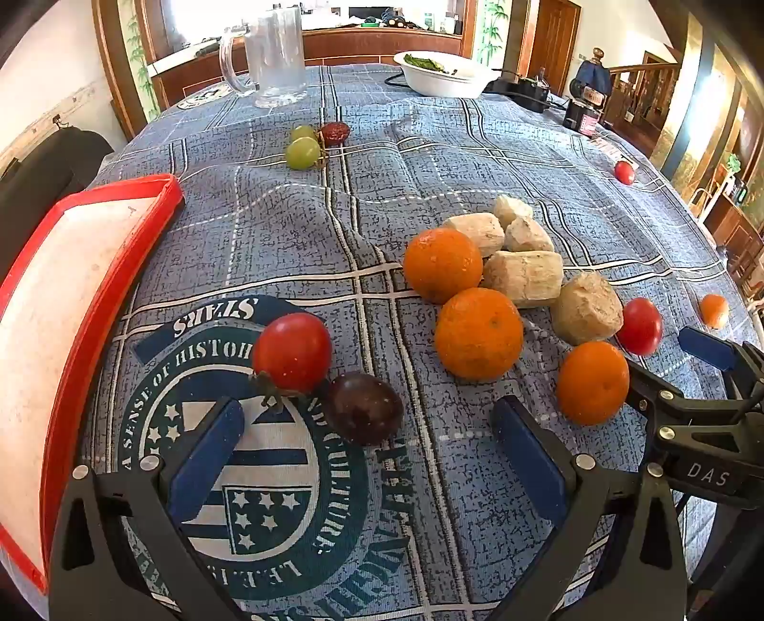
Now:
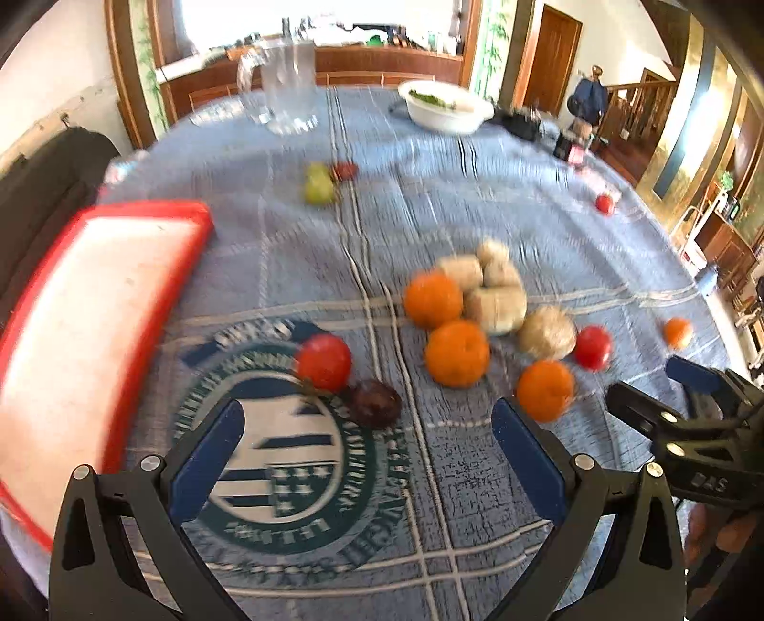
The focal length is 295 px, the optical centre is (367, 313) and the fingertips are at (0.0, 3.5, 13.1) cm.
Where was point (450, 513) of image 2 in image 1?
[470, 560]
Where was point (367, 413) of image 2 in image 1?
[349, 421]
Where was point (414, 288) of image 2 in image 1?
[417, 247]
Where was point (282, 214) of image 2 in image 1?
[260, 181]
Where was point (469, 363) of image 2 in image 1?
[496, 346]
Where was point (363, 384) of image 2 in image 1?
[345, 380]
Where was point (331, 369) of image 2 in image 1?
[299, 359]
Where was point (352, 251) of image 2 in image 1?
[339, 212]
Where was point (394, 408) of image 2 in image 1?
[390, 414]
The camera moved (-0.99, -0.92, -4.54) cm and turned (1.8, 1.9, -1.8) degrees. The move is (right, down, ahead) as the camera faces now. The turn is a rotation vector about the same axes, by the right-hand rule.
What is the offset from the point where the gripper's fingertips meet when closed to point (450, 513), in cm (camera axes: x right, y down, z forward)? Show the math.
In image 1: (470, 560)
Lens distortion: too large to triangulate
Depth by eye ≈ 11.5 cm
Right of the camera ≈ 4.1 cm
Down from the camera ≈ 9.7 cm
Offset = (right, down, depth) - fingertips = (4.1, 9.7, 11.5) - (0.0, 3.5, 13.1) = (4.1, 6.2, -1.6) cm
Would closing now pinch that exact spot? no
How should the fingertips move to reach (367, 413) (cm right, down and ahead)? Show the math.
In image 1: (349, 421)
Lens distortion: small
Without the rotation = (349, 421) rotated by (-1.8, -1.9, 1.8) degrees = (335, 431)
Shift in x = 335 - 367 = -32 px
Pixels from centre = 335 - 367 = -32 px
Depth = (focal length × move right - pixels from centre × move ahead) / shift = (295 × (-0.99) - (-32) × (-4.54)) / (-32) = (-292.05 - 145.28) / (-32) = -437.33 / (-32) = 13.7 cm
Right of the camera ≈ 0.0 cm
Down from the camera ≈ 4.8 cm
Offset = (right, down, depth) - fingertips = (0.0, 4.8, 13.7) - (0.0, 3.5, 13.1) = (0.0, 1.3, 0.6) cm
Would closing now pinch that exact spot? maybe
